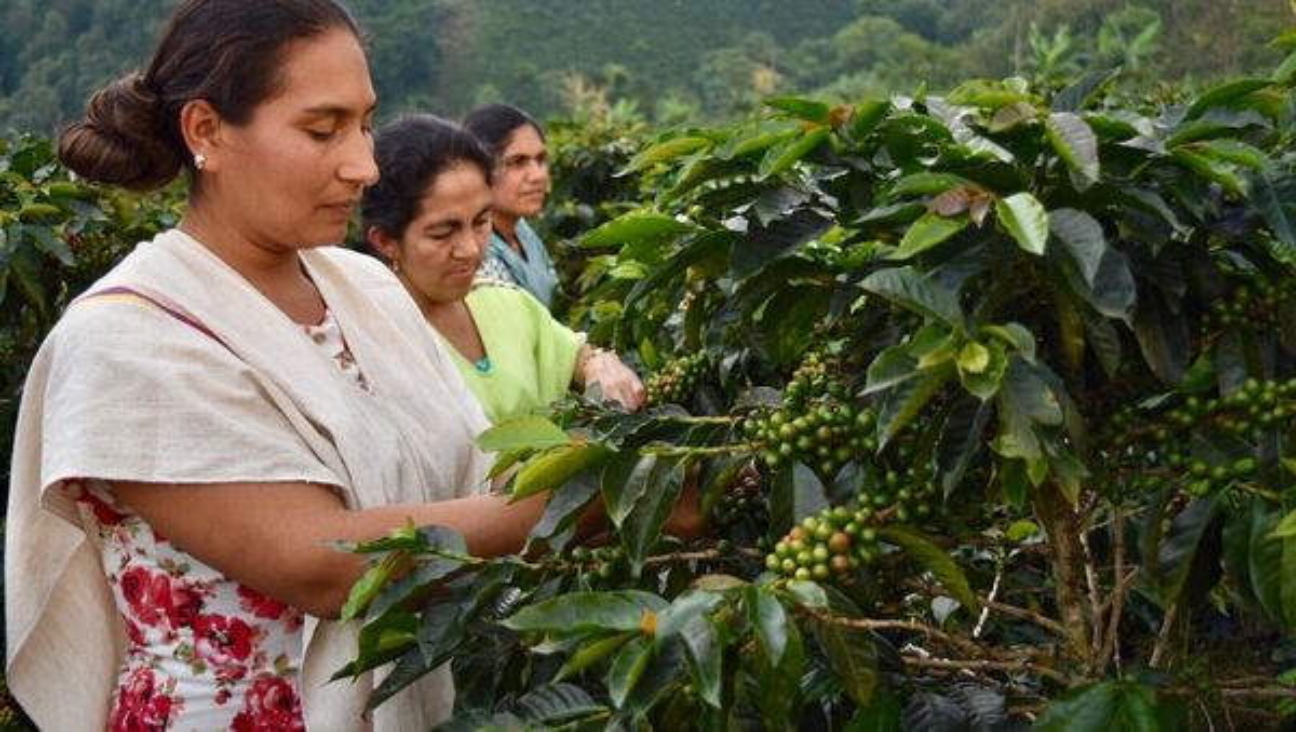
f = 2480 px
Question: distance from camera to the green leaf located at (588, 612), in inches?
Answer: about 92.6 in

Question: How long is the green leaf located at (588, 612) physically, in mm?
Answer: about 157 mm

